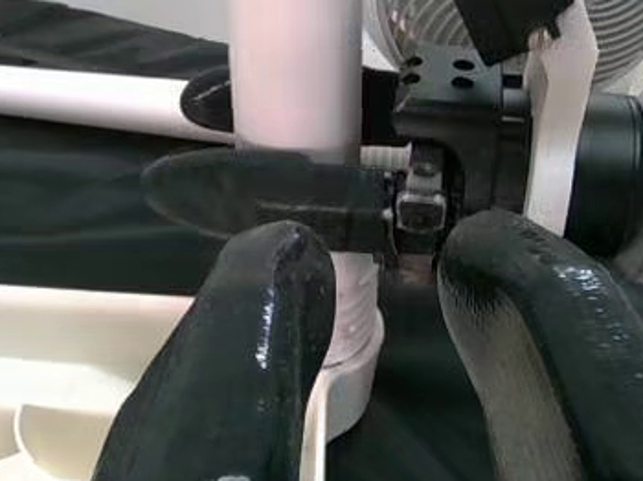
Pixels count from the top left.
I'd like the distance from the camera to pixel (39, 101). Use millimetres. Pixel (39, 101) sits about 431 millimetres away.
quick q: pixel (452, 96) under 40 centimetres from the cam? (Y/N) Y.
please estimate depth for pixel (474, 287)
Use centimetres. The depth is 8.8 centimetres.
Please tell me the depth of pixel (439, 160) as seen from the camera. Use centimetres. Estimated at 19.9 centimetres.
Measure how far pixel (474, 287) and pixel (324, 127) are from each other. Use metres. 0.134 metres
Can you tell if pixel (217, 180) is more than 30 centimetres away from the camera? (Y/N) N.
